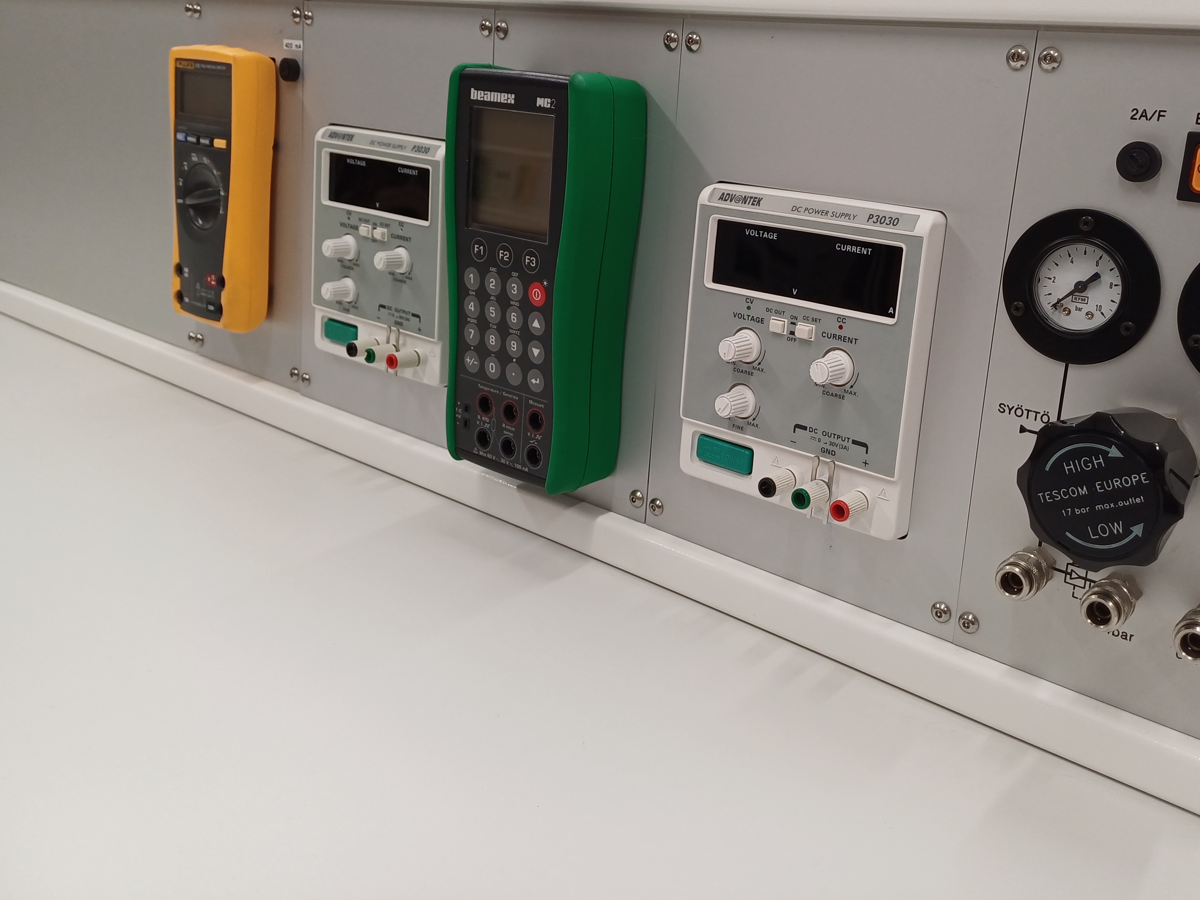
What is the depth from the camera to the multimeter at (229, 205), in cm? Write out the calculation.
Opposite edges: (222, 45), (222, 328)
True size across the line of sight ≈ 19.6 cm
Size in the image = 328 − 45 = 283 px
Focal length ≈ 1070 px
Distance from the camera = focal length × true size / size in the image = 1070 × 19.6 / 283 = 74.1 cm
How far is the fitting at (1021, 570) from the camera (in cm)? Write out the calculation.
Opposite edges: (1000, 593), (1049, 552)
True size across the line of sight ≈ 2.6 cm
Size in the image = √((1049 − 1000)² + (593 − 552)²) = 64 px
Distance from the camera = focal length × true size / size in the image = 1070 × 2.6 / 64 = 43.5 cm
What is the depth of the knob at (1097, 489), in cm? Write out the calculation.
Opposite edges: (1017, 473), (1198, 473)
True size across the line of sight ≈ 7.1 cm
Size in the image = 1198 − 1017 = 181 px
Distance from the camera = focal length × true size / size in the image = 1070 × 7.1 / 181 = 42.0 cm
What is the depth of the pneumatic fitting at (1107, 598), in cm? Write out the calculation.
Opposite edges: (1133, 577), (1091, 625)
True size across the line of sight ≈ 2.5 cm
Size in the image = √((1133 − 1091)² + (625 − 577)²) = 64 px
Distance from the camera = focal length × true size / size in the image = 1070 × 2.5 / 64 = 41.8 cm
